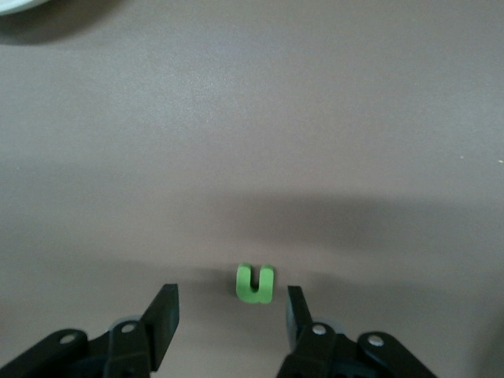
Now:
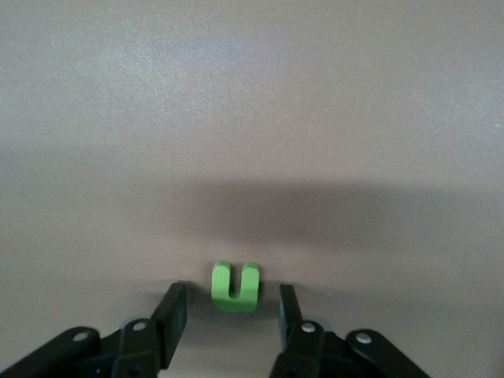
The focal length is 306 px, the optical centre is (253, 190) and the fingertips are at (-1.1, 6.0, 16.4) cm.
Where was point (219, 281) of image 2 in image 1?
[241, 277]
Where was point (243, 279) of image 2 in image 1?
[261, 276]
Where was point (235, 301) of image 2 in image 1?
[254, 294]
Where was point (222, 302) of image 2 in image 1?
[244, 295]
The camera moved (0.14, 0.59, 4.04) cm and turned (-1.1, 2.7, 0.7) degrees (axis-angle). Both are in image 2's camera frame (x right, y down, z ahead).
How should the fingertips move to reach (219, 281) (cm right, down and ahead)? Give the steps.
In image 1: (241, 277)
Lens distortion: small
With the camera's turn undone = (241, 277) rotated by (1.1, -2.7, -0.7) degrees = (228, 271)
Shift in y = 271 − 281 = -10 px
Pixels from centre = 271 − 190 = 81 px
Depth = (focal length × move down − pixels from centre × move ahead) / shift = (306 × 0.59 − 81 × 4.04) / (-10) = (180.54 − 327.24) / (-10) = -146.7 / (-10) = 14.7 cm
Right of the camera = (x − centre x) × depth / focal length = (219 − 253) × 14.7 / 306 = -1.6 cm
Down from the camera = (y − centre y) × depth / focal length = (281 − 190) × 14.7 / 306 = 4.4 cm
Offset = (right, down, depth) − fingertips = (-1.6, 4.4, 14.7) − (-1.1, 6.0, 16.4) = (-0.5, -1.6, -1.7) cm
Would closing now pinch that exact spot? maybe
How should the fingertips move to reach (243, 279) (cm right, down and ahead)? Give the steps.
In image 1: (261, 276)
Lens distortion: small
With the camera's turn undone = (261, 276) rotated by (1.1, -2.7, -0.7) degrees = (248, 270)
Shift in y = 270 − 279 = -9 px, too small to triangulate
Depth ≈ 15.1 cm
Right of the camera = (x − centre x) × depth / focal length = (243 − 253) × 15.1 / 306 = -0.5 cm
Down from the camera = (y − centre y) × depth / focal length = (279 − 190) × 15.1 / 306 = 4.4 cm
Offset = (right, down, depth) − fingertips = (-0.5, 4.4, 15.1) − (-1.1, 6.0, 16.4) = (0.6, -1.6, -1.3) cm
Would closing now pinch that exact spot? maybe
